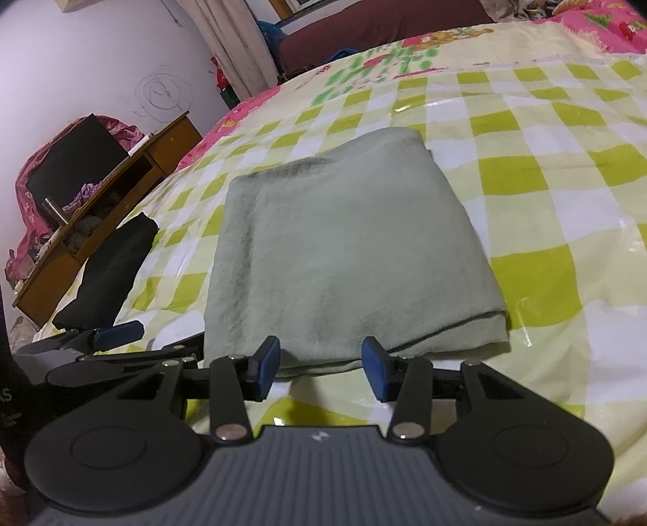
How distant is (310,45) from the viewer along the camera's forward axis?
68.99 inches

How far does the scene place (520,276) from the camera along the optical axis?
146 millimetres

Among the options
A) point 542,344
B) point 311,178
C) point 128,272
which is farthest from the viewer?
point 128,272

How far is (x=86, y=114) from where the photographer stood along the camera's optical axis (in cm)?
127.8

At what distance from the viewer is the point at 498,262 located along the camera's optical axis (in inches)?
6.33

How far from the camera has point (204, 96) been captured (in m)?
2.079

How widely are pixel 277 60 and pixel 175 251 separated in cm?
225.6

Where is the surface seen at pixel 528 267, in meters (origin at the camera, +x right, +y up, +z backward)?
(0.124, 0.003, -0.147)

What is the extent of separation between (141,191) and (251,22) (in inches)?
64.54

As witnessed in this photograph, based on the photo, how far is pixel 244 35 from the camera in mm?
1759

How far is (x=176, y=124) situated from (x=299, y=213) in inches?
62.64

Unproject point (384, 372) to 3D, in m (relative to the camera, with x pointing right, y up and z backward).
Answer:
(0.021, -0.033, -0.093)

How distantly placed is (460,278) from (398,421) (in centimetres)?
10.2

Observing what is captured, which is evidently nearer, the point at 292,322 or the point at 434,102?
the point at 292,322

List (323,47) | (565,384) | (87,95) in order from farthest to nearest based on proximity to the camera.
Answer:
(323,47) → (87,95) → (565,384)

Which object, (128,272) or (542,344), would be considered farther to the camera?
(128,272)

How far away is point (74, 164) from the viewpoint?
3.889 feet

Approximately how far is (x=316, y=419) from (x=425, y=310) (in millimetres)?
78

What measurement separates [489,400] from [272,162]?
0.460m

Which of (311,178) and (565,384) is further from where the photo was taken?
(311,178)

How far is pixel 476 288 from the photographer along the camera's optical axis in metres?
0.134

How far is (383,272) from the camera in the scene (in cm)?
16.8

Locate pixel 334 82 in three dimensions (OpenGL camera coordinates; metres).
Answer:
(0.045, 0.531, -0.726)
